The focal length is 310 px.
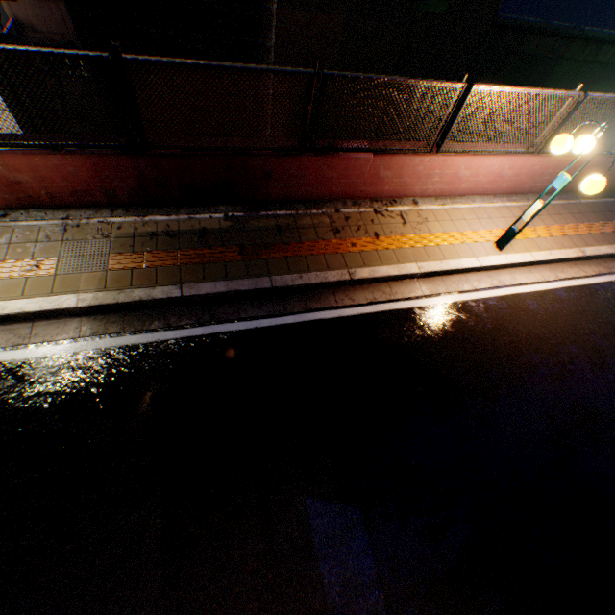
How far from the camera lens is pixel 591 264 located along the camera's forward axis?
22.7ft

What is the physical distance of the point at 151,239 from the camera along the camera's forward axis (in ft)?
16.8

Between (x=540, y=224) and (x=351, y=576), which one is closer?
(x=351, y=576)

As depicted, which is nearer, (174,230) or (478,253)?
(174,230)

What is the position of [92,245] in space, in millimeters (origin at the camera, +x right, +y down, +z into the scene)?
(-3402, -982, 4871)

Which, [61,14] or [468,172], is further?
[61,14]

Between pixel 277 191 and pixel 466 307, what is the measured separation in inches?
163

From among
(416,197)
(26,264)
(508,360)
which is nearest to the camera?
(26,264)

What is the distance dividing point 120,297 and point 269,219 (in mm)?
2835

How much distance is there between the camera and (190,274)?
4.87 m

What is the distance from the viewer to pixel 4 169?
4.39 m

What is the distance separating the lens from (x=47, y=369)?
13.1 ft

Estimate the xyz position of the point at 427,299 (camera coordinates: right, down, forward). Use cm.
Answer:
(220, -15, 564)

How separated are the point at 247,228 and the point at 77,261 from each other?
2.68m

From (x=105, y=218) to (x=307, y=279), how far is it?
3.56m

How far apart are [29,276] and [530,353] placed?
8.05 metres

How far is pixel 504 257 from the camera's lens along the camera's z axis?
6.28 metres

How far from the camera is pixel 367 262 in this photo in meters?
5.60

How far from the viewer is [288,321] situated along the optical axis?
4945 mm

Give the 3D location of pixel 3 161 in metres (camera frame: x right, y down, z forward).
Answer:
(-4.26, -2.04, 4.31)

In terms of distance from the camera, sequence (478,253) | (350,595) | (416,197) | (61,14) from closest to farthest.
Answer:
(350,595)
(478,253)
(416,197)
(61,14)

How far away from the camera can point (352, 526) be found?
143 inches

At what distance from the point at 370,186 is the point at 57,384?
6.09m
